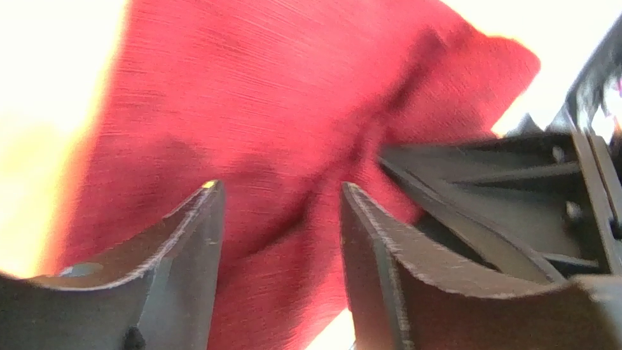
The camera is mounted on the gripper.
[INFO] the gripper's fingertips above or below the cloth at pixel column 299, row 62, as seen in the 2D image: below
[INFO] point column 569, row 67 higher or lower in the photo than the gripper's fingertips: higher
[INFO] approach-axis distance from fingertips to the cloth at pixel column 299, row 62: 4.6 cm
